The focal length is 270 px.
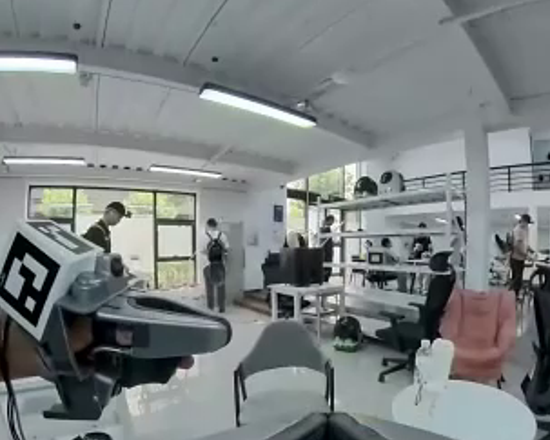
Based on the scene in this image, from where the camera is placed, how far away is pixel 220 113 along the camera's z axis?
11.491ft

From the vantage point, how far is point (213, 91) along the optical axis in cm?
234.5

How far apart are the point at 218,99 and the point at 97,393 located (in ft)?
8.465

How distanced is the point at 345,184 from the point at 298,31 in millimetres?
4474

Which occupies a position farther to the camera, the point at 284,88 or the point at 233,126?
the point at 233,126

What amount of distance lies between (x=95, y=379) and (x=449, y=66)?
2961 mm

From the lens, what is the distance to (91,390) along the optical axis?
18.6 cm

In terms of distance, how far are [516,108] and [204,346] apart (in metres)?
3.497

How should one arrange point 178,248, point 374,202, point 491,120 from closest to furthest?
point 491,120, point 374,202, point 178,248

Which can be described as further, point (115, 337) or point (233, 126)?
point (233, 126)

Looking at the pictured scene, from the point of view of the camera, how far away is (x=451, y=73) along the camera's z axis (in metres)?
2.188

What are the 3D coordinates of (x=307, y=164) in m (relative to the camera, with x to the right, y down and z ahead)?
(0.570, -1.009, 5.039)

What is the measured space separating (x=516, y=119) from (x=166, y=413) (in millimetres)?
4335

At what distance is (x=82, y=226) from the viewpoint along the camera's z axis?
16.679ft

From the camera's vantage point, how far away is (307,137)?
4109 millimetres

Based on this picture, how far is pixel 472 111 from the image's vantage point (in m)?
2.638

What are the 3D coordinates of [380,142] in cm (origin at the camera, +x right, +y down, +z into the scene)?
(146.8, -115.7, 382.1)

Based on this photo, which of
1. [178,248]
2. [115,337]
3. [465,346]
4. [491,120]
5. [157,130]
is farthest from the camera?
[178,248]

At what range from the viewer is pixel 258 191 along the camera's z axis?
5966 millimetres

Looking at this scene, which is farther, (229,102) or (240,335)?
(240,335)

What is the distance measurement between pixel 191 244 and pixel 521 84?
6.099m

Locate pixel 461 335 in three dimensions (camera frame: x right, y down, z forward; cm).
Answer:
(164.3, 97.3, 192.6)

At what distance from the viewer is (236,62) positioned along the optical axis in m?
2.501
